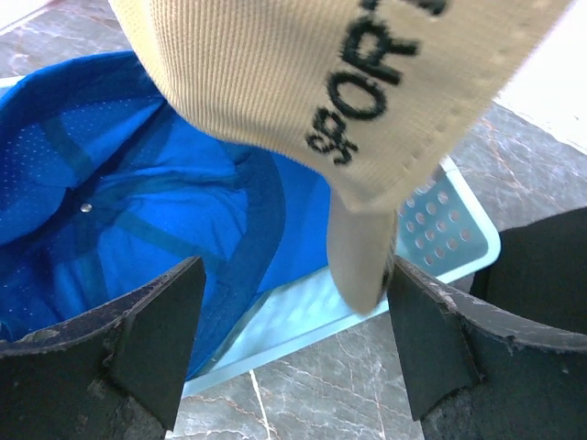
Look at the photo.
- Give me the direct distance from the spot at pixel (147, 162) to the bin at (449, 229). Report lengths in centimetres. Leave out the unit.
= 23.0
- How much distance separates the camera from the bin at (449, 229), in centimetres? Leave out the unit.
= 24.8
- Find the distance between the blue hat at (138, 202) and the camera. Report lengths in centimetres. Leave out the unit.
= 27.5
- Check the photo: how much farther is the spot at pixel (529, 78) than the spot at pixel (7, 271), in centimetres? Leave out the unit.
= 16.2
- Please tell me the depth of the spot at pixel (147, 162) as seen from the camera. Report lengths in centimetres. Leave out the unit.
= 27.7
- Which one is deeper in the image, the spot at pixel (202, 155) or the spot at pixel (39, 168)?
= spot at pixel (202, 155)
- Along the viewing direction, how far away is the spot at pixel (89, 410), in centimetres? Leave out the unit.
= 6.7
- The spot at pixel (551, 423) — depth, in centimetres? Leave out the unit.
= 5.6
